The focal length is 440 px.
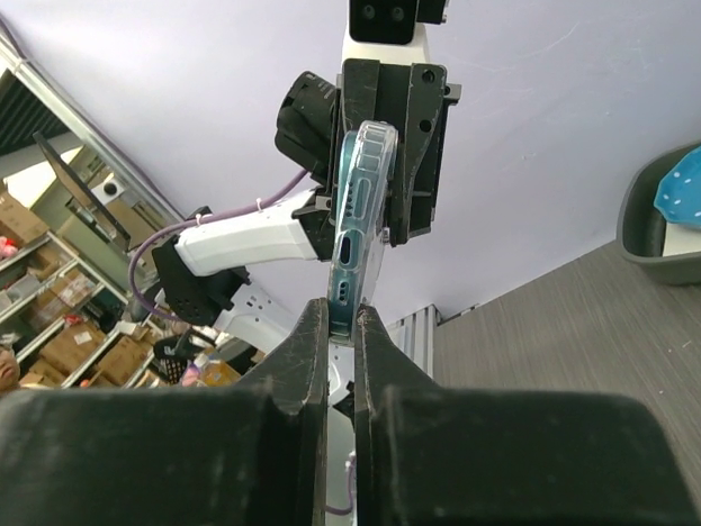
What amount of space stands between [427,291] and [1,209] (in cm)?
400.8

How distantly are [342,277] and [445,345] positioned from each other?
672 mm

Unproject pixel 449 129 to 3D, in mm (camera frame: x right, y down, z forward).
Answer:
(160, -215, 707)

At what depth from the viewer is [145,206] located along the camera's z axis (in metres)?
0.850

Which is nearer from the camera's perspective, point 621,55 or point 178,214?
point 621,55

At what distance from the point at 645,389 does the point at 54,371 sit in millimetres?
3981

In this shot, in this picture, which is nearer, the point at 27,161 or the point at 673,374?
the point at 673,374

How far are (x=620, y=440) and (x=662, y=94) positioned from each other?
0.785 m

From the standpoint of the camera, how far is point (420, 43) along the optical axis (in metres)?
0.278

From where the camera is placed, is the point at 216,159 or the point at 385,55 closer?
the point at 385,55

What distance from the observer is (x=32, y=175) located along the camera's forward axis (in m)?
3.953

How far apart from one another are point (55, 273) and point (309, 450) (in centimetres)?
435.7

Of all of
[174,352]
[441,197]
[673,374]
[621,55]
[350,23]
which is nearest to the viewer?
[350,23]

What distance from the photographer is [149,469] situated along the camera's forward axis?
3.0cm

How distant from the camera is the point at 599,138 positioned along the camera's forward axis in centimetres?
67.7

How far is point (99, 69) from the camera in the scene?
74.3cm

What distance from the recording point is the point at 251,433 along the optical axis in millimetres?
42

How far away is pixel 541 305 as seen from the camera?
0.680 m

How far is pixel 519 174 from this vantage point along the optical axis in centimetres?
72.7

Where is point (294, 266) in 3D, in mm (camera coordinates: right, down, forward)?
(-115, 8, 905)

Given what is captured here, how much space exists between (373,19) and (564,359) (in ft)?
1.612

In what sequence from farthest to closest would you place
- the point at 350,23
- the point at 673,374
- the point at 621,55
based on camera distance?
the point at 621,55 → the point at 673,374 → the point at 350,23

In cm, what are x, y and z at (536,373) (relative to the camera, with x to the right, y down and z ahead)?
(24.8, 14.8, 58.7)
